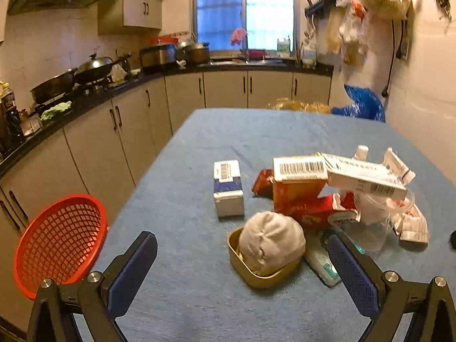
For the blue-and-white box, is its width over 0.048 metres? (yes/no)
No.
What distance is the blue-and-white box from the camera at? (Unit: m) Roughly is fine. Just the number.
0.24
